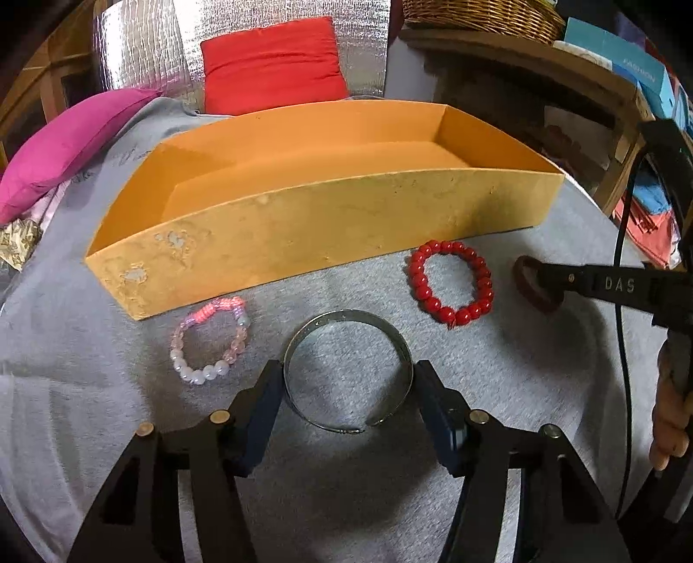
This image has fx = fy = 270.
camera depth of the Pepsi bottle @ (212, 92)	not visible
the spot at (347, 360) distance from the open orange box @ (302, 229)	7.0 centimeters
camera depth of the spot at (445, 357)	12.8 centimeters
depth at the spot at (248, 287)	15.3 centimeters
